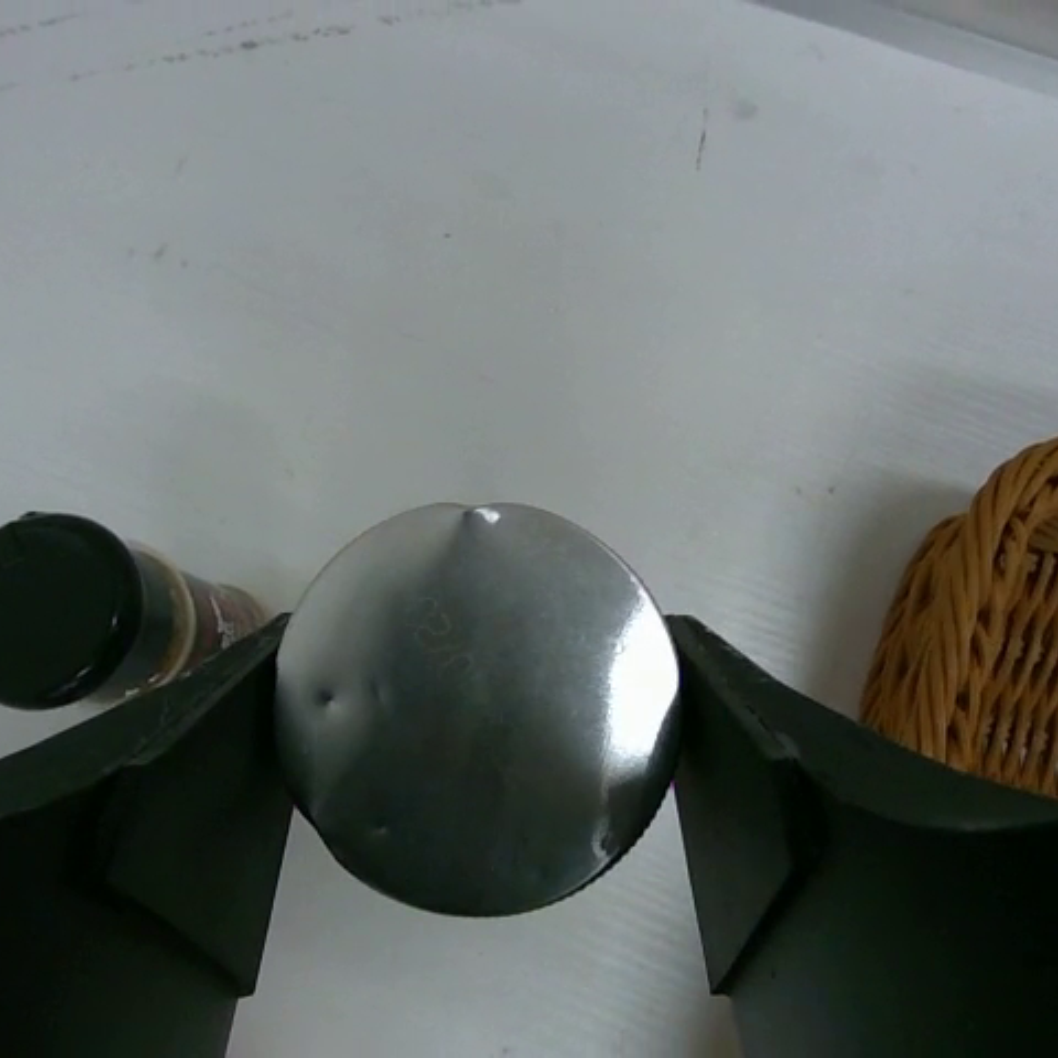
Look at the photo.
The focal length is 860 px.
- Would the silver cap make it through a 0.87 inches-wide passage?
[A] No [B] Yes
- A
- Range to the bottle seen at column 67, row 616?
[A] 31.6 inches [B] 14.7 inches [C] 6.8 inches [D] 3.2 inches
- C
